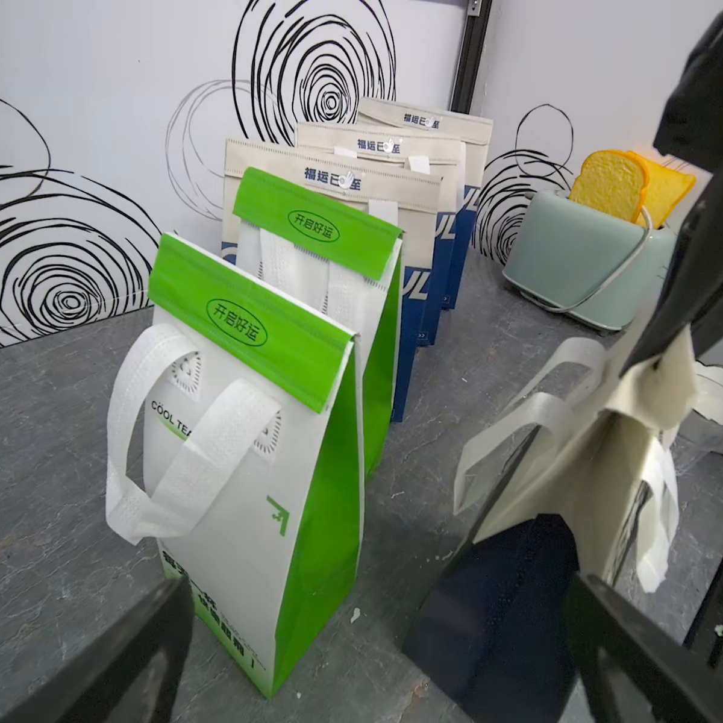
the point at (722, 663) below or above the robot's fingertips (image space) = below
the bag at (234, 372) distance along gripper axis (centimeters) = 10
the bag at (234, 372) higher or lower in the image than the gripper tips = higher
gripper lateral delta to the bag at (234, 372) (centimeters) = left: 7
